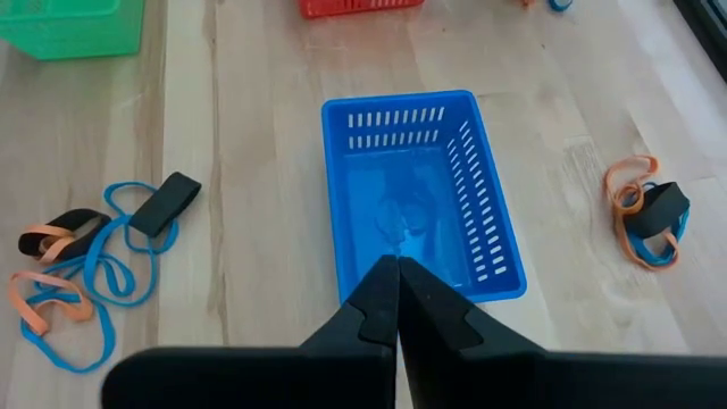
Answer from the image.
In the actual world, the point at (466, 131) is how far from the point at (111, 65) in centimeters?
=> roughly 32.5 centimeters
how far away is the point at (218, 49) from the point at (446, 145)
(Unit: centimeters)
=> roughly 23.5 centimeters
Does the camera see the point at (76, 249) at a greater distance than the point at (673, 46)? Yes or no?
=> no
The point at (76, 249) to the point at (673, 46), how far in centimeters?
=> roughly 57.3 centimeters
